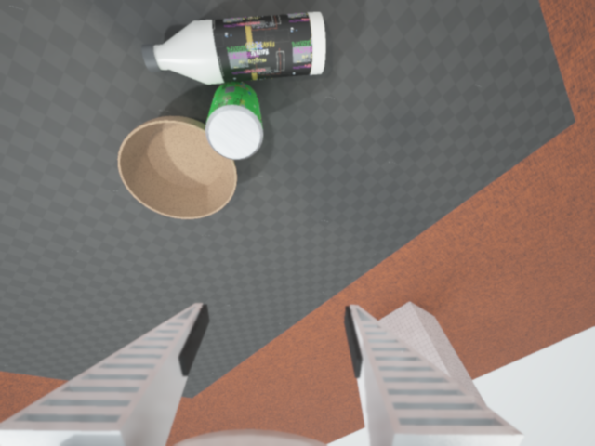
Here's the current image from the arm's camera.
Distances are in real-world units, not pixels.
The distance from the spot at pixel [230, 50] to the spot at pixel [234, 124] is 8.5 centimetres.
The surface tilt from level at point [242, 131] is 0 degrees.
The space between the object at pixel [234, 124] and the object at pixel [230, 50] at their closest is 0.5 centimetres.
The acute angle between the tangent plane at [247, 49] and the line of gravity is 82 degrees.
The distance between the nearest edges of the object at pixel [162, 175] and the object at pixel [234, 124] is 0.6 centimetres.
